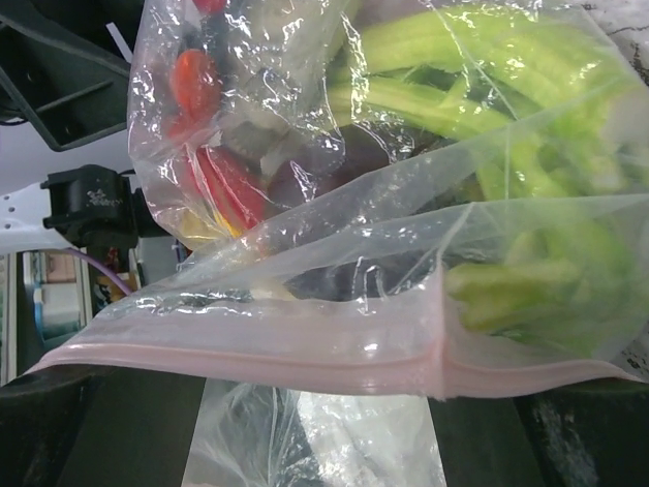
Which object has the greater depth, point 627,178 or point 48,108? point 48,108
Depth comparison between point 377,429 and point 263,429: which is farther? point 263,429
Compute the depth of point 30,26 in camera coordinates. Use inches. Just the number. 7.6
